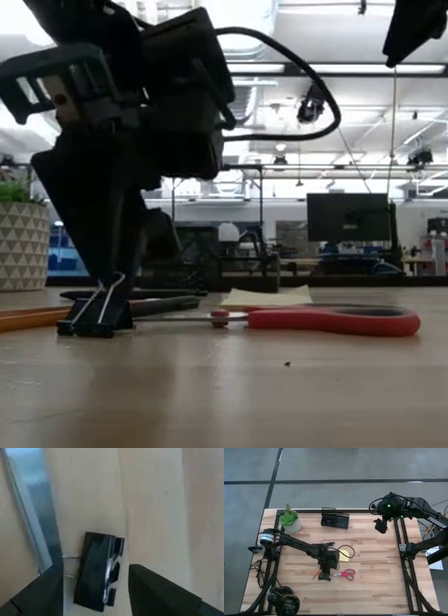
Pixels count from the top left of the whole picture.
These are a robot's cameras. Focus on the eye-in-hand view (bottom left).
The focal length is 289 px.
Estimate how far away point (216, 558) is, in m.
0.18
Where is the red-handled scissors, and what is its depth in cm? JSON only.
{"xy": [25, 471], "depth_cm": 11.3}
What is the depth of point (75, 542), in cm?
12.9
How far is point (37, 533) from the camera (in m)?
0.12
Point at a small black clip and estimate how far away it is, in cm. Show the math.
Position in the image: (99, 570)
Opposite edges: (91, 609), (104, 534)
Span in pixels = √((104 - 91)² + (609 - 534)²) = 76 px
Real span ≈ 3.3 cm
Distance from the camera = focal length · real span / span in pixels = 289 · 3.3 / 76 = 12.5 cm
